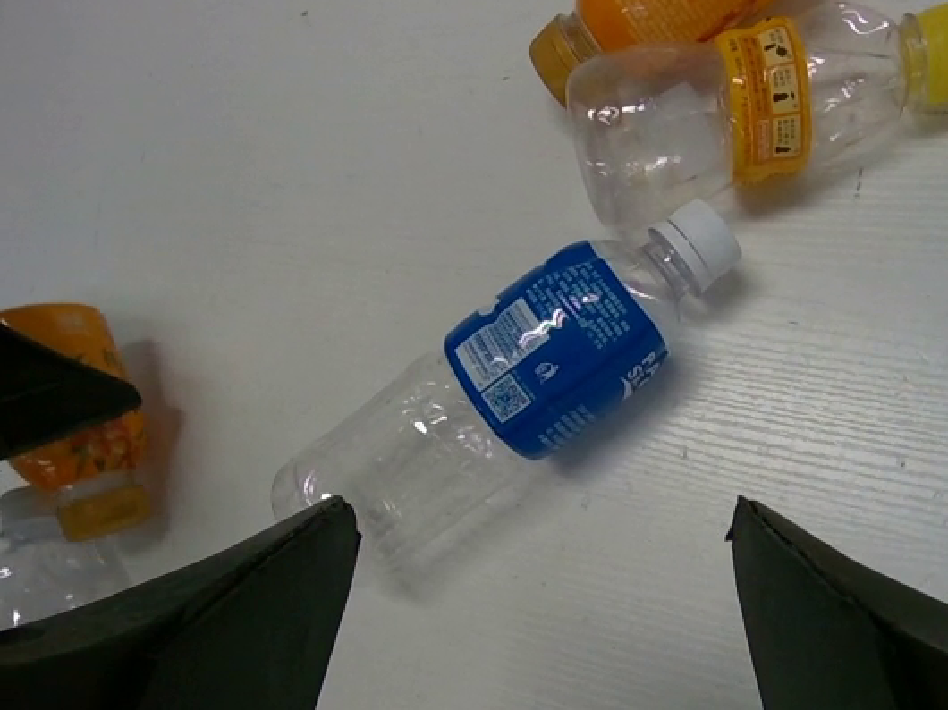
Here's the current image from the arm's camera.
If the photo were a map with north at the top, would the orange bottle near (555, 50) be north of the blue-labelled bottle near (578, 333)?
yes
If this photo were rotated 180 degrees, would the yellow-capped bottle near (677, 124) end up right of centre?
no
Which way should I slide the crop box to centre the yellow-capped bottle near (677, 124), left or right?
right
